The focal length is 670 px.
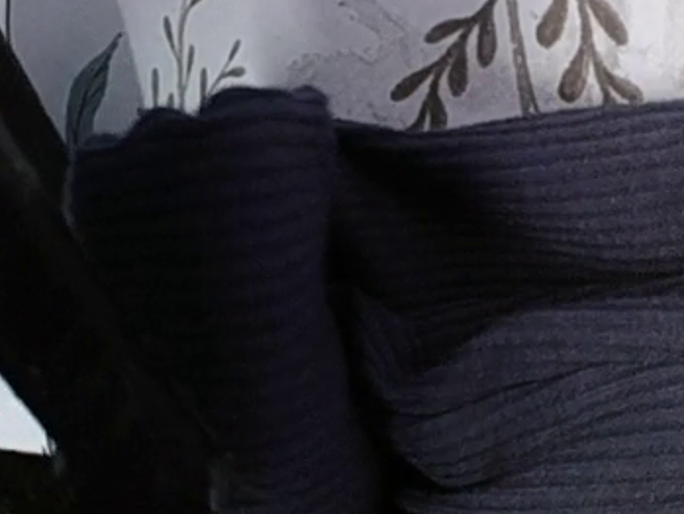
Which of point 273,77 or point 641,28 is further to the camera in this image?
point 273,77

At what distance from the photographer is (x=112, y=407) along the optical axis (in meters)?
0.048

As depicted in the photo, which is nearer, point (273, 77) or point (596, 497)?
point (596, 497)

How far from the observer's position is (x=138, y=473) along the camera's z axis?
5.1cm

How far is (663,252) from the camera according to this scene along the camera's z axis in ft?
0.238

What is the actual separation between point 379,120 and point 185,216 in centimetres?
3.4

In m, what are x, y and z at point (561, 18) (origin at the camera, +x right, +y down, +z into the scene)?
(0.028, -0.029, 0.077)

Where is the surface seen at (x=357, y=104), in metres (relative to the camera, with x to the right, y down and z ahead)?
(0.002, -0.021, 0.091)

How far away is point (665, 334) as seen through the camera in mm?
72

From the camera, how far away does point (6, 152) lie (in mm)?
41

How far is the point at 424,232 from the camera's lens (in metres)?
0.086

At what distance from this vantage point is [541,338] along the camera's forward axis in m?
0.078

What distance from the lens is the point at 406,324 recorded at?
0.087m

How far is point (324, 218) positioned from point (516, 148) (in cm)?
2.5

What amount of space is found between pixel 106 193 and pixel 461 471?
55mm

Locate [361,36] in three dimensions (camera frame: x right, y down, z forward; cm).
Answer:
(0.3, -3.0, 8.9)

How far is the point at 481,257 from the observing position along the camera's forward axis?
0.083 metres

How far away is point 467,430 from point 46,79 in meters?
0.101

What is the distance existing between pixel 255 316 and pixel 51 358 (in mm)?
25
